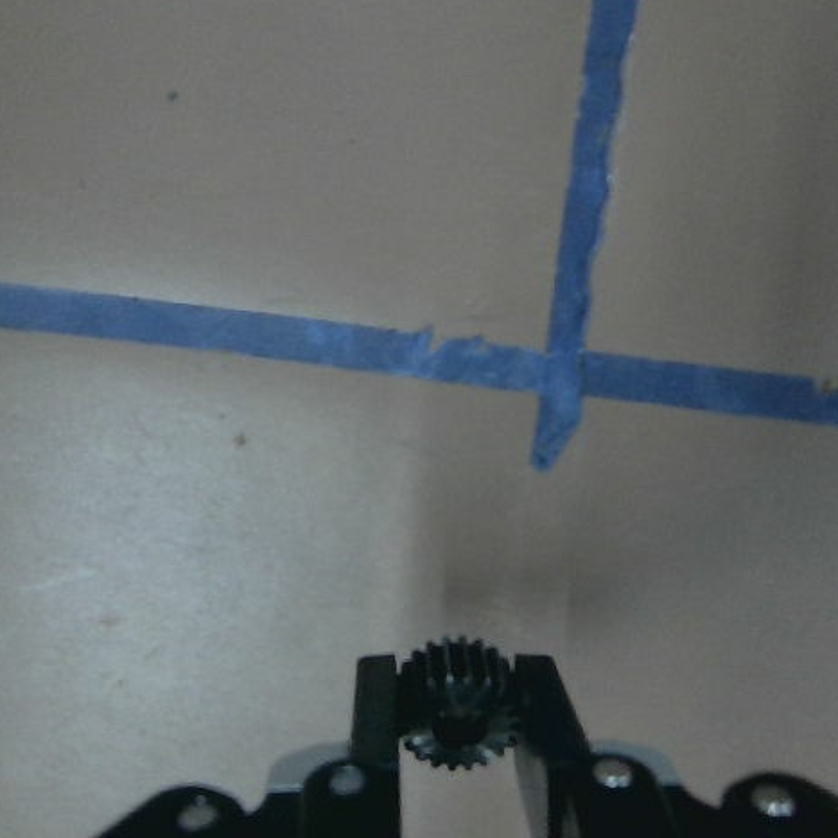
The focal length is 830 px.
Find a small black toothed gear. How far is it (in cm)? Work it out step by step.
Pixel: (458, 716)
Endpoints: (454, 641), (462, 764)
Size in the image = sqrt((462 - 454)**2 + (764 - 641)**2) = 123 px
True size ~ 2.2 cm
Distance from the camera = focal length * true size / size in the image = 830 * 2.2 / 123 = 14.8 cm
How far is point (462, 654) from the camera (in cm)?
15.4
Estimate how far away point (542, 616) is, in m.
0.189
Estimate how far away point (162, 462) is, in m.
0.190
